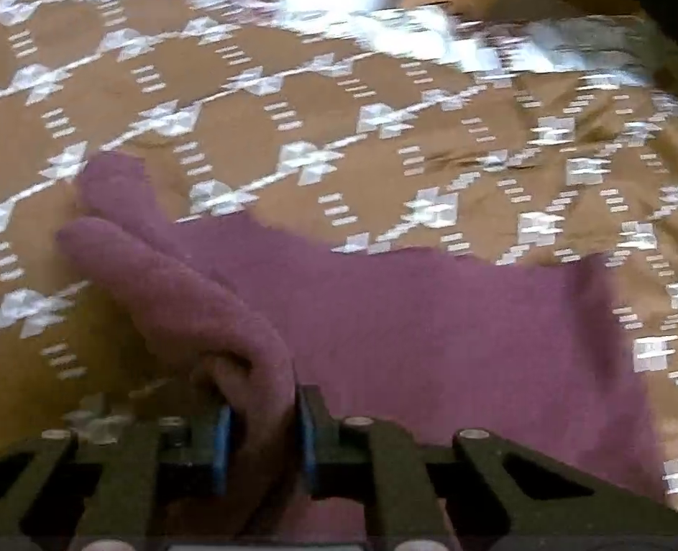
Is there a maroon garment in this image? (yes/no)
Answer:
Yes.
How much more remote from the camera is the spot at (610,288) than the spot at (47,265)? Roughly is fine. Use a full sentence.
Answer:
Compared with the spot at (47,265), the spot at (610,288) is farther from the lens by 8 centimeters.
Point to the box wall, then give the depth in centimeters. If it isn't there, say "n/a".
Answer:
n/a
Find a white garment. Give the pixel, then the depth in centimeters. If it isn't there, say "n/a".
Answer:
n/a
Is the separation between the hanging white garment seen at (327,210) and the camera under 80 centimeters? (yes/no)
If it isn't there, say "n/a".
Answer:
n/a
